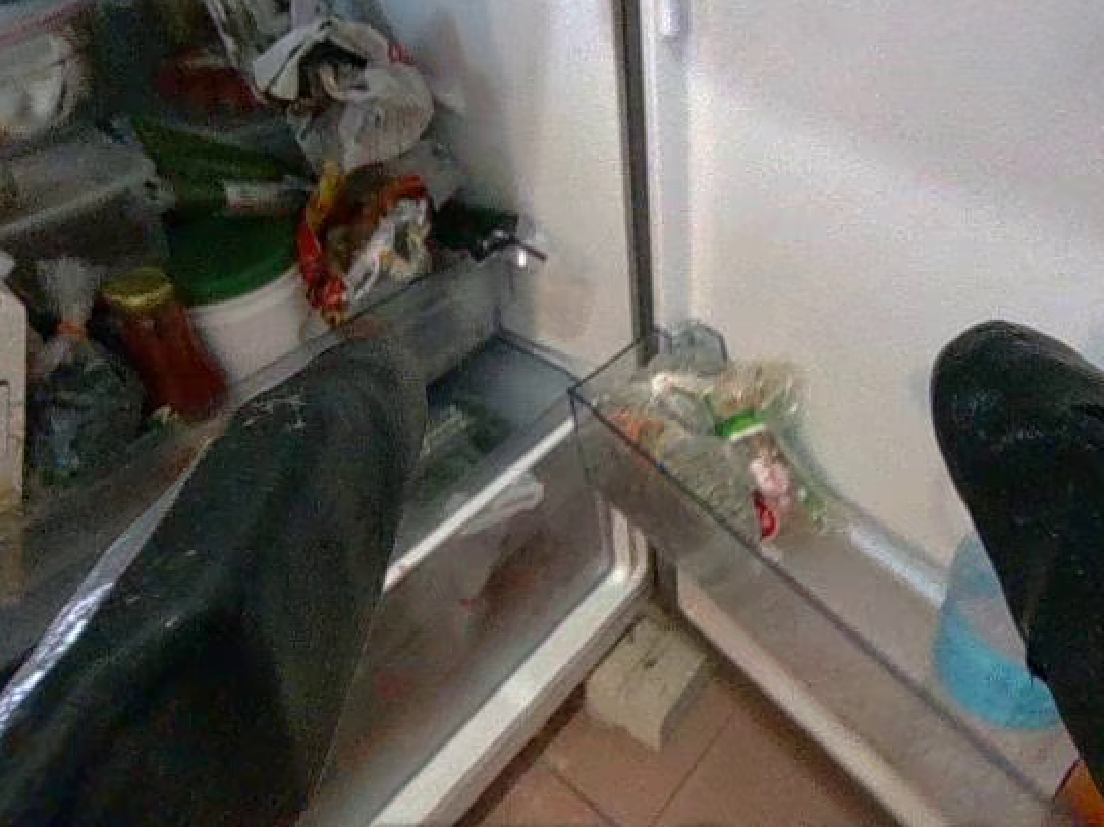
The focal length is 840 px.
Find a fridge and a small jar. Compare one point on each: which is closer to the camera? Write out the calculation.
Fridge: pixel (815, 108), depth ≈ 44.8 cm
Small jar: pixel (176, 367), depth ≈ 54.6 cm
Compare the depths: 44.8 < 54.6
Closer: fridge
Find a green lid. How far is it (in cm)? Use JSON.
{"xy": [221, 257], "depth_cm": 56.6}
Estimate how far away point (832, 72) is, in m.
0.43
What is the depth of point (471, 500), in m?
0.64
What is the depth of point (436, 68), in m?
0.65
